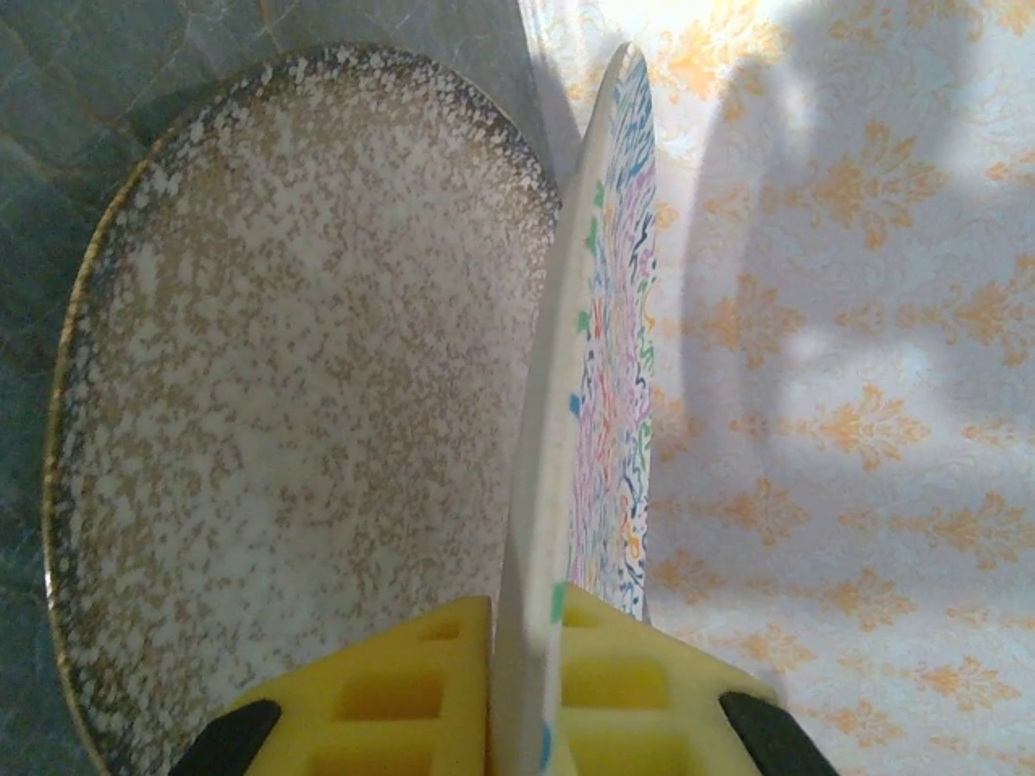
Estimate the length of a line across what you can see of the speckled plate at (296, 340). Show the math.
Real span ≈ 17.7 cm
Edge pixels: (245, 687), (345, 46)
Apparent span = √((345 − 245)² + (687 − 46)²) = 649 px
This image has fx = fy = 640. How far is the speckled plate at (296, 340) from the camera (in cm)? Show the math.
Depth = focal length × real span / apparent span = 640 × 17.7 / 649 = 17.5 cm
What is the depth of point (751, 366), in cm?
37.7
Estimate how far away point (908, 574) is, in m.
0.409
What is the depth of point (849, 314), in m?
0.338
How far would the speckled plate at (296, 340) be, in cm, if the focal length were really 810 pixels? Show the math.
Depth = focal length × real span / apparent span = 810 × 17.7 / 649 = 22.1 cm
